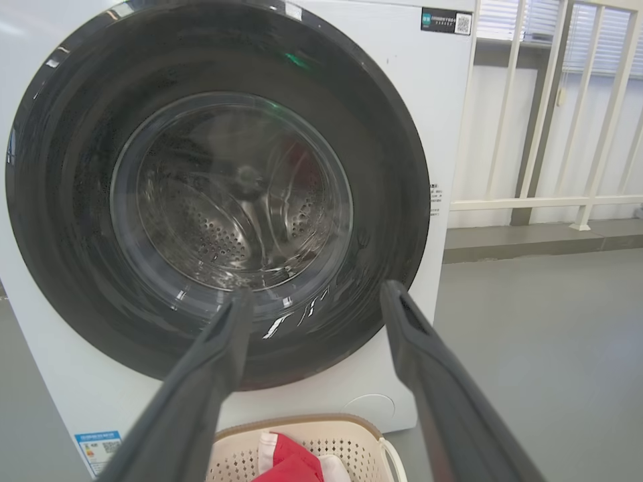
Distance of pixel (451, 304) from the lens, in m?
~1.011m.
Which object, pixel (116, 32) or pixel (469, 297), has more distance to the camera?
Pixel (469, 297).
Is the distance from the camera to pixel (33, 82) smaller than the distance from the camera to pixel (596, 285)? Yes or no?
Yes.
